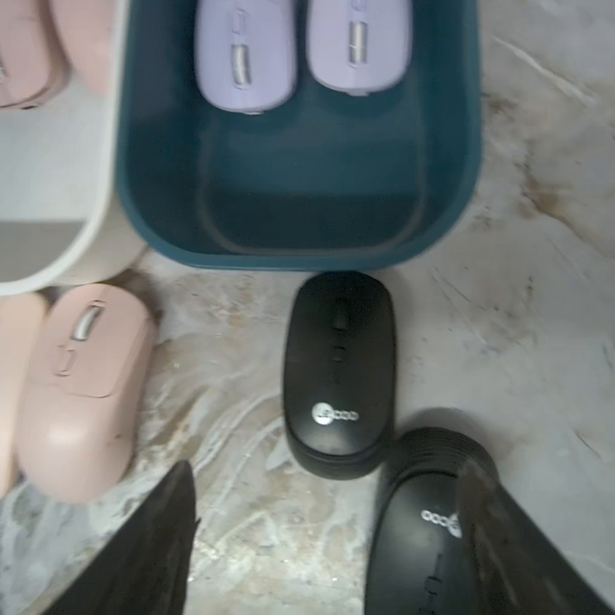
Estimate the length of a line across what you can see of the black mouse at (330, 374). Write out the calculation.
True size ≈ 5.5 cm
Endpoints: (283, 373), (395, 377)
Size in the image = √((395 - 283)² + (377 - 373)²) = 112 px
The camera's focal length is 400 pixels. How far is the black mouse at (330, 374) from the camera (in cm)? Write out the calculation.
Depth = focal length × true size / size in the image = 400 × 5.5 / 112 = 19.6 cm
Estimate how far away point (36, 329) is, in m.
0.227
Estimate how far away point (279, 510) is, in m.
0.216
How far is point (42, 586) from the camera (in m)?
0.221
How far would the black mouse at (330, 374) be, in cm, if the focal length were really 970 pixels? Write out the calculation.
Depth = focal length × true size / size in the image = 970 × 5.5 / 112 = 47.6 cm
